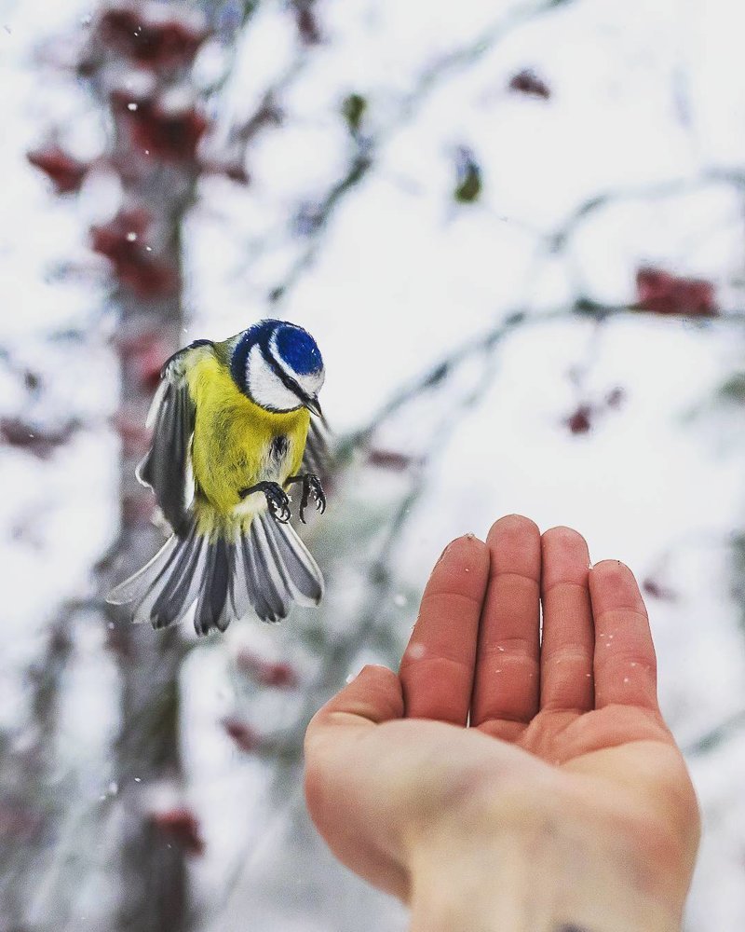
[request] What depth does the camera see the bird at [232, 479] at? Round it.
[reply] 0.43 m
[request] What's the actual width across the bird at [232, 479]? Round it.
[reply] 0.06 m
